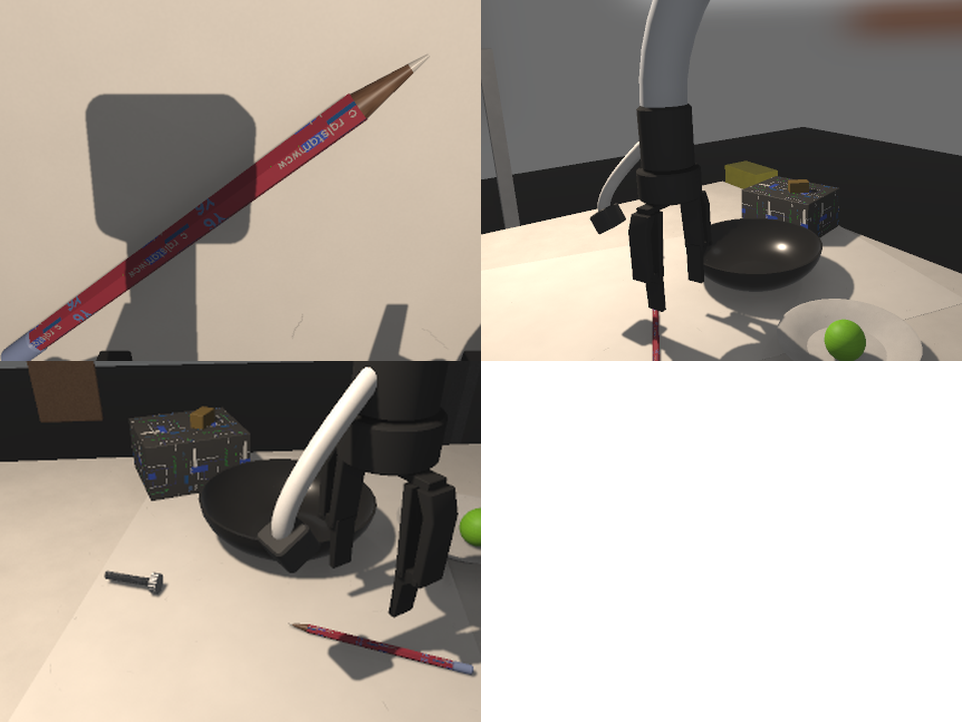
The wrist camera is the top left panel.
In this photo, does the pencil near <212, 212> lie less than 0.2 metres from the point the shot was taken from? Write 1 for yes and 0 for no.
1
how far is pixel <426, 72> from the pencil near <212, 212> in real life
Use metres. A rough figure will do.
0.06 metres
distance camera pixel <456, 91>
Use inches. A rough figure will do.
4 inches
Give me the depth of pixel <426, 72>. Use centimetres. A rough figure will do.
11 centimetres
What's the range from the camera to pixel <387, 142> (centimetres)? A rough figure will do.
11 centimetres
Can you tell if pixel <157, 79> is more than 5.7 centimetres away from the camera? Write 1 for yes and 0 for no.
1
